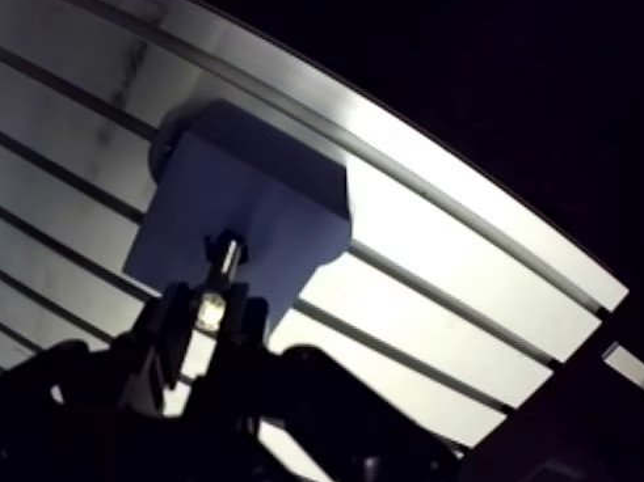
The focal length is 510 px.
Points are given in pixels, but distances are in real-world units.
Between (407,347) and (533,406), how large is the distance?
1586 millimetres

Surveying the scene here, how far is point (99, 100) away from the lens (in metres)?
0.26

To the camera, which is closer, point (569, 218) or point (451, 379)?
point (451, 379)

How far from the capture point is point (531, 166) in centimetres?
106.1

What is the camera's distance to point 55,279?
0.30 m

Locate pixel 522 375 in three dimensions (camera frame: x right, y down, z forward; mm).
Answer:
(140, 92, 322)

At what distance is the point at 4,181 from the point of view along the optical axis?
27.1cm

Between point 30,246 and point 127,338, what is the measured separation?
0.21 m

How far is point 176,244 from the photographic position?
20.7 centimetres

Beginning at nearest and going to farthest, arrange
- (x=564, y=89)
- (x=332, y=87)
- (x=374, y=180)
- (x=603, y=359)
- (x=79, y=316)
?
(x=332, y=87) → (x=374, y=180) → (x=79, y=316) → (x=564, y=89) → (x=603, y=359)

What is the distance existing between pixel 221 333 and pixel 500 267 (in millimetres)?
199

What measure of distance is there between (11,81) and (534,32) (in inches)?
39.28

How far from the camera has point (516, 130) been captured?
3.372 ft

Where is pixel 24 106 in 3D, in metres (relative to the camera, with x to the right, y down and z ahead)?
(-0.173, -0.080, 0.250)

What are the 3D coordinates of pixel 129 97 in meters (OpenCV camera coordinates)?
(-0.103, -0.078, 0.248)

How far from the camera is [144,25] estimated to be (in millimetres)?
237

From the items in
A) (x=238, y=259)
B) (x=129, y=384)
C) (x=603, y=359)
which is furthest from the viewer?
(x=603, y=359)

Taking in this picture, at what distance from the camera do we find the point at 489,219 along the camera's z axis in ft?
0.90

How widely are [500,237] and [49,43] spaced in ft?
0.93

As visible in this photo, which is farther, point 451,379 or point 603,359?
point 603,359

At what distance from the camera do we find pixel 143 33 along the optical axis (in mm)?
238

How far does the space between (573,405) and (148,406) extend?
1883 millimetres

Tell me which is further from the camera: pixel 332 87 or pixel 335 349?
pixel 335 349
